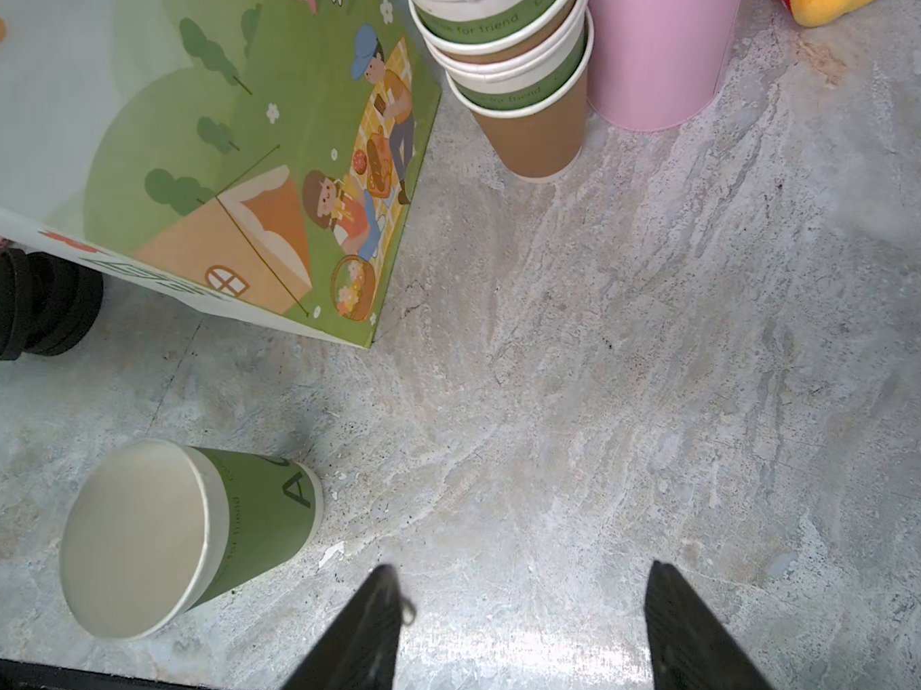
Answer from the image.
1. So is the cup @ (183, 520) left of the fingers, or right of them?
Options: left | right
left
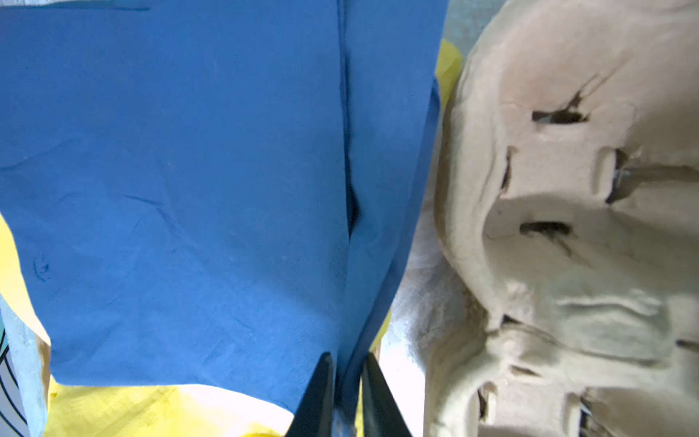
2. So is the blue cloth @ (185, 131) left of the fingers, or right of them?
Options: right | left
left
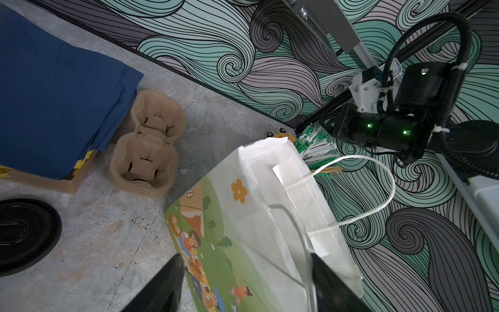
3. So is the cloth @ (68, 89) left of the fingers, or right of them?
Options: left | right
left
